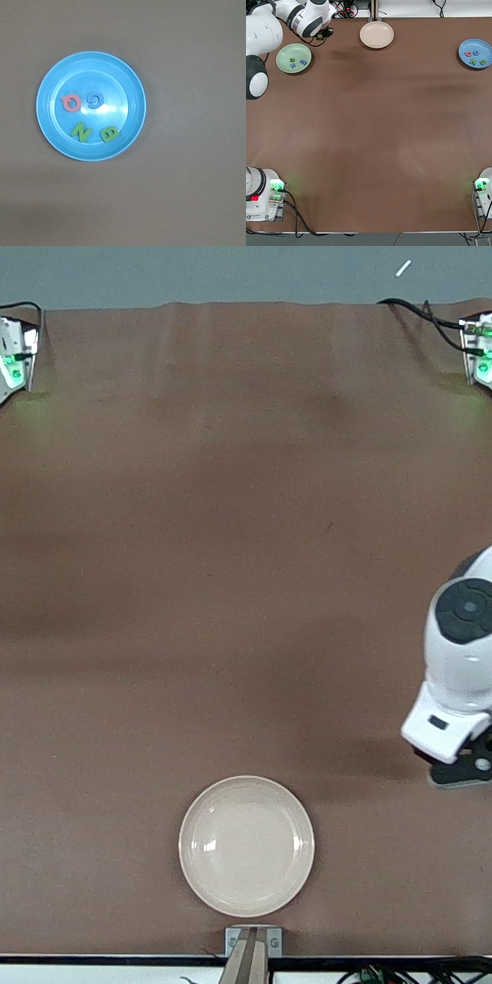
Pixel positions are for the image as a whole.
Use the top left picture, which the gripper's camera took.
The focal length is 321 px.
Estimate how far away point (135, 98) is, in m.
0.58
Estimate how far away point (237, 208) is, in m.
0.60
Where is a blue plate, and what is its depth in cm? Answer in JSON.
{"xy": [126, 84], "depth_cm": 58.5}
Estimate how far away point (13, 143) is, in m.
0.60
